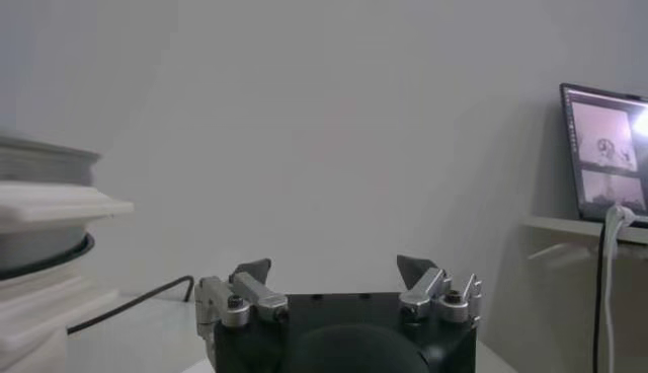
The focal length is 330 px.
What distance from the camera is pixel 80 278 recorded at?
0.219 metres

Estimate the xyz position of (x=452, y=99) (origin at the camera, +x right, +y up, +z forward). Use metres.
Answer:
(0.222, 0.163, 0.586)

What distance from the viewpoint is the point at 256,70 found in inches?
21.20

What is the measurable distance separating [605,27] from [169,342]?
90.7cm

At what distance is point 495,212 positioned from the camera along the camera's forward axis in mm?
595

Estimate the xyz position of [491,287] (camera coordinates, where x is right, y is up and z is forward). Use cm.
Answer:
(29.5, -16.9, 59.2)

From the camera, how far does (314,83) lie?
1.812 ft

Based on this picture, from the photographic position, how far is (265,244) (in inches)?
21.68

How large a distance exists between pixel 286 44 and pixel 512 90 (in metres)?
0.412

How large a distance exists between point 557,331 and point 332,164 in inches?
19.72

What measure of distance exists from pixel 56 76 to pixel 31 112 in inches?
2.51

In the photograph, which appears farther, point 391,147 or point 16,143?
point 391,147

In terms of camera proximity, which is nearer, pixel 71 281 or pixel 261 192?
pixel 71 281

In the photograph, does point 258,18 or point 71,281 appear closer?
point 71,281

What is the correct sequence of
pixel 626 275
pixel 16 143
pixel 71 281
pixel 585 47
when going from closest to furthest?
pixel 16 143 < pixel 71 281 < pixel 626 275 < pixel 585 47

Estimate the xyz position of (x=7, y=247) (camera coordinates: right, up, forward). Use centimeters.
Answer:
(-17.1, -3.0, 17.7)

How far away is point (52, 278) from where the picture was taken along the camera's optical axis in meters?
0.197

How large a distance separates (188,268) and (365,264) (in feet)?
0.954

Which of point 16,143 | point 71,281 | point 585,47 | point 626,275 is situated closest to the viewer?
point 16,143

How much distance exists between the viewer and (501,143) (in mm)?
598

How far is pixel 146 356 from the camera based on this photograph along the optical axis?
38.0 cm

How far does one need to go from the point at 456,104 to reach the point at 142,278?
603mm

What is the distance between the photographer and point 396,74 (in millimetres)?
572
